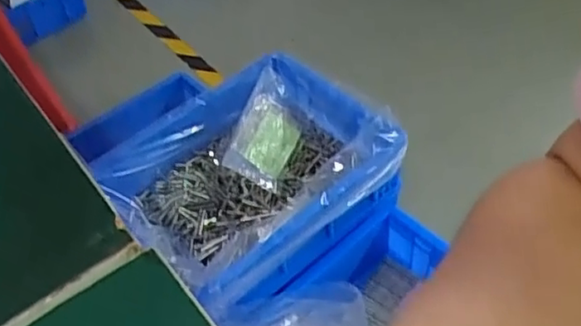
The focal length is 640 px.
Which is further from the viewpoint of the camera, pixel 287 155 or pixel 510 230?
pixel 287 155

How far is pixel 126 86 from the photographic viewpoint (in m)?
1.406

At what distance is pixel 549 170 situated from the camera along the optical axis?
27.4cm

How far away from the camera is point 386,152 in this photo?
888 millimetres

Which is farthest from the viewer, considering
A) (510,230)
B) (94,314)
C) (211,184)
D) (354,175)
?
(211,184)

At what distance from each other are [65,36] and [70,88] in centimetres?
11.1

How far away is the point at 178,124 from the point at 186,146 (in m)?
0.040

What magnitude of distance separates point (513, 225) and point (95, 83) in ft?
4.204

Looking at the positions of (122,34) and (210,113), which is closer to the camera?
(210,113)

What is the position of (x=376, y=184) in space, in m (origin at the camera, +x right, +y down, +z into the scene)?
(0.120, 0.029, 0.893)

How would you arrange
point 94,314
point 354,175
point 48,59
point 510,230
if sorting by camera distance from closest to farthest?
point 510,230 < point 94,314 < point 354,175 < point 48,59

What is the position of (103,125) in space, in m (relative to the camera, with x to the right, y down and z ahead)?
(-0.315, -0.063, 1.085)

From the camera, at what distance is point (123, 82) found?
140.2 cm

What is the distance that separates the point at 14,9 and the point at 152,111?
1.488 feet

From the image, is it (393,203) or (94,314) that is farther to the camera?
(393,203)

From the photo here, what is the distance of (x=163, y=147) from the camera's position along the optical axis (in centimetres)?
95.8

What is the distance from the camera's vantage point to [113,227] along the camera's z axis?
340 millimetres

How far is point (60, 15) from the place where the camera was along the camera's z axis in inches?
53.93

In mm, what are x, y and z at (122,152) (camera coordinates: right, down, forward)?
(-244, -15, 936)

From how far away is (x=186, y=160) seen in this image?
0.993m

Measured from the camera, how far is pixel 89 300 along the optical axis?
0.300 meters

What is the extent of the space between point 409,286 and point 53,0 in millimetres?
948

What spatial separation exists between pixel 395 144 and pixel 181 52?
672mm
